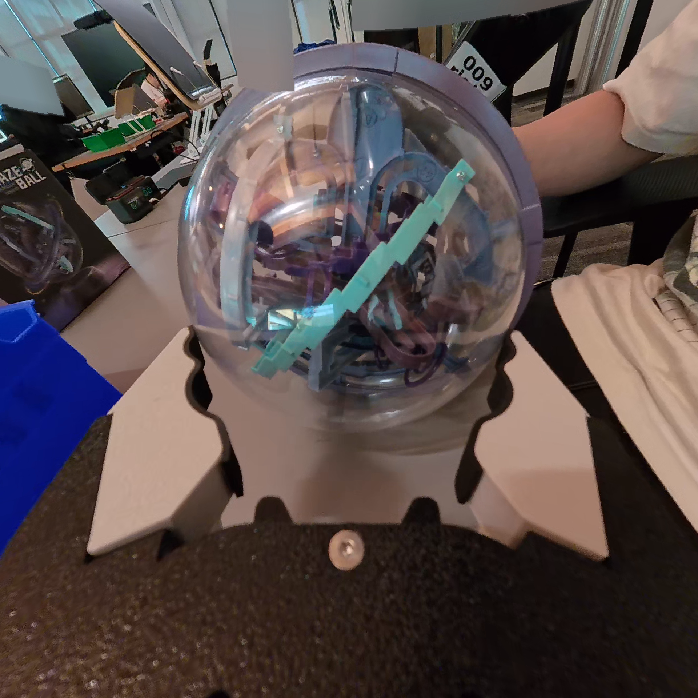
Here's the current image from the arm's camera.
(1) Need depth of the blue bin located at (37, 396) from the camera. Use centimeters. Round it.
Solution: 19
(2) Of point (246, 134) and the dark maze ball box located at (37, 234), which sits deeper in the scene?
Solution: dark maze ball box located at (37, 234)
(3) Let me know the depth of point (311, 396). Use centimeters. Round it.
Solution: 12
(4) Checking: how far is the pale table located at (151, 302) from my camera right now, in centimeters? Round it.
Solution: 37
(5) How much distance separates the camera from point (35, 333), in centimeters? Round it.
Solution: 19
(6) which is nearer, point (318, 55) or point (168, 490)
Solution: point (168, 490)
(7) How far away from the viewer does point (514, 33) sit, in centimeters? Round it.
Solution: 16
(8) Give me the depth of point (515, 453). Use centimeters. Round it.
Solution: 7
